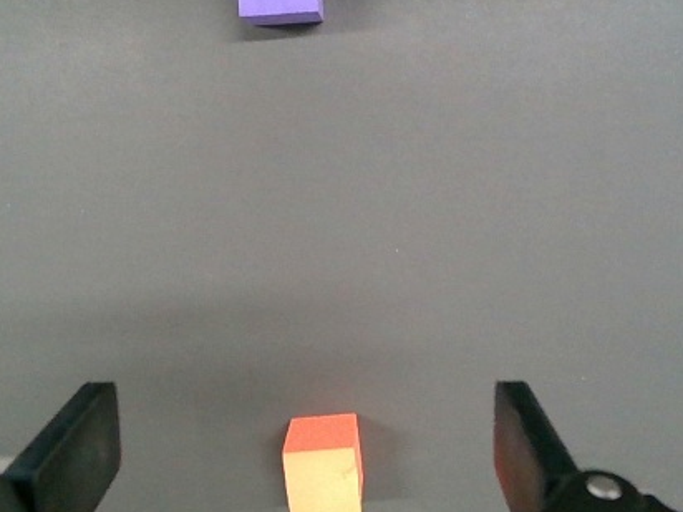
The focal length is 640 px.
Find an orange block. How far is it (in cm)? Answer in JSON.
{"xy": [322, 448], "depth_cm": 53.4}
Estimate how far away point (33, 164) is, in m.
0.573
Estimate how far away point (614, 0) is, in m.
0.530
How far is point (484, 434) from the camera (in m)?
0.578
